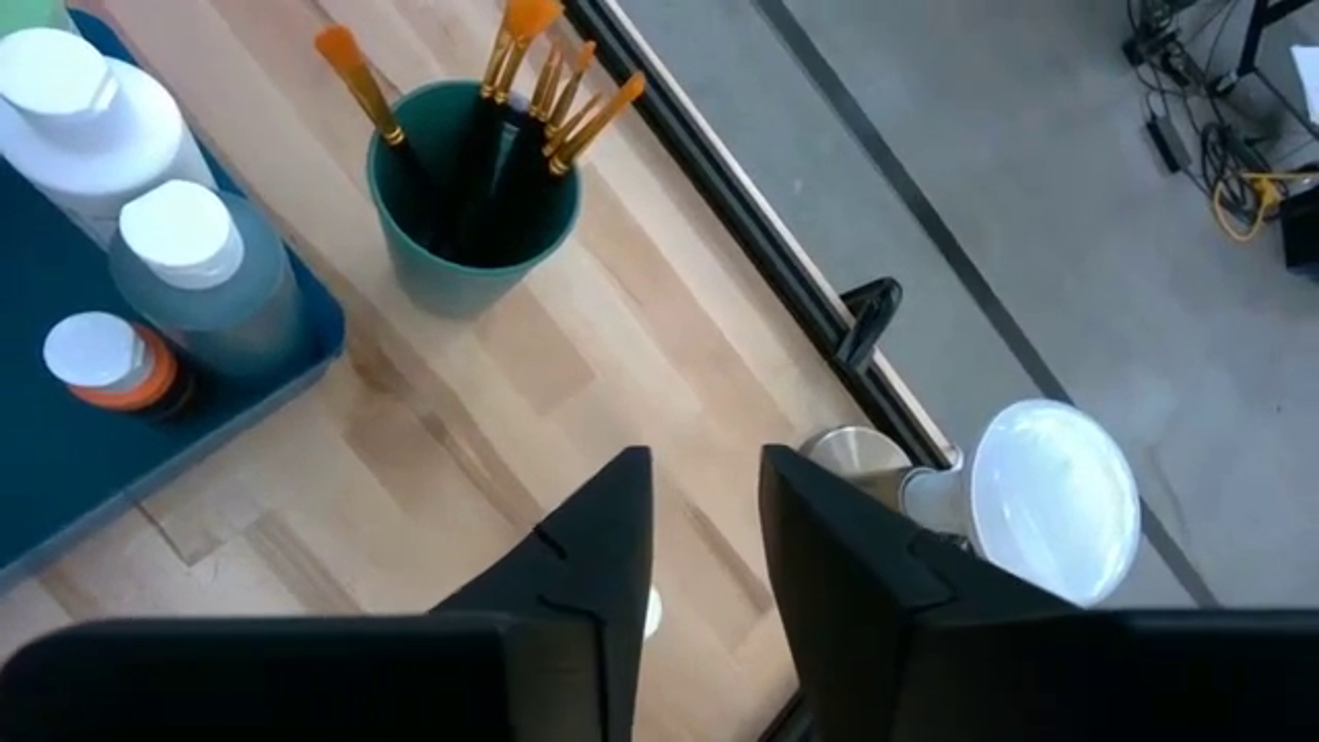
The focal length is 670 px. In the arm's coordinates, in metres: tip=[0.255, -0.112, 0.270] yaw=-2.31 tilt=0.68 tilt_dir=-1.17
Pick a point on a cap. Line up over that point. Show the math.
Cap: pixel (176, 225)
Going straight down, the gripper lands at: (509, 519)
Offset right in the picture ≈ -0.121 m
Offset up in the picture ≈ 0.076 m
Picture right, in the arm's axes = (cos(yaw), sin(yaw)) = (cos(-2.31), sin(-2.31)) = (-0.674, -0.739)
Picture up, in the arm's axes = (-sin(yaw), cos(yaw)) = (0.739, -0.674)
Move = offset right × picture right + offset up × picture up = -0.121 × (-0.674, -0.739) + 0.076 × (0.739, -0.674) = (0.138, 0.038) m
New position = tip + move = (0.255, -0.112) + (0.138, 0.038) = (0.393, -0.074) m
Length of the move = √(0.138² + 0.038²) = 0.143 m
Lined up to begin with (within 0.02 m)? 0.143 ≥ 0.02, so no
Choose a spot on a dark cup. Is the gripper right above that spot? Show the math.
Dark cup: pixel (456, 281)
Going straight down, the gripper lands at: (509, 519)
Offset right in the picture ≈ -0.041 m
Offset up in the picture ≈ 0.094 m
Picture right, in the arm's axes = (cos(yaw), sin(yaw)) = (cos(-2.31), sin(-2.31)) = (-0.674, -0.739)
Picture up, in the arm's axes = (-sin(yaw), cos(yaw)) = (0.739, -0.674)
Move = offset right × picture right + offset up × picture up = -0.041 × (-0.674, -0.739) + 0.094 × (0.739, -0.674) = (0.097, -0.033) m
New position = tip + move = (0.255, -0.112) + (0.097, -0.033) = (0.352, -0.145) m
Length of the move = √(0.097² + (-0.033)²) = 0.102 m
Lined up (within 0.02 m)? 0.102 ≥ 0.02, so no
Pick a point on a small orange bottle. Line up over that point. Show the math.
Small orange bottle: pixel (112, 359)
Going straight down, the gripper lands at: (509, 519)
Offset right in the picture ≈ -0.154 m
Offset up in the picture ≈ 0.049 m
Picture right, in the arm's axes = (cos(yaw), sin(yaw)) = (cos(-2.31), sin(-2.31)) = (-0.674, -0.739)
Picture up, in the arm's axes = (-sin(yaw), cos(yaw)) = (0.739, -0.674)
Move = offset right × picture right + offset up × picture up = -0.154 × (-0.674, -0.739) + 0.049 × (0.739, -0.674) = (0.140, 0.081) m
New position = tip + move = (0.255, -0.112) + (0.140, 0.081) = (0.395, -0.031) m
Length of the move = √(0.140² + 0.081²) = 0.162 m
Lined up to begin with (within 0.02 m)? 0.162 ≥ 0.02, so no
